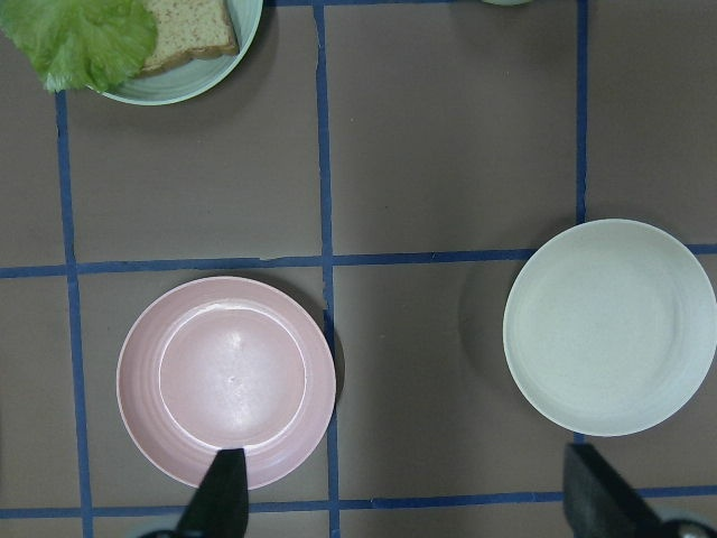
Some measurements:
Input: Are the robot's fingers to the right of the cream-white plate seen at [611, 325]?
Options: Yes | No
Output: No
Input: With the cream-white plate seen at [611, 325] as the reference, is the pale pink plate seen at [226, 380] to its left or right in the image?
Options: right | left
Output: left
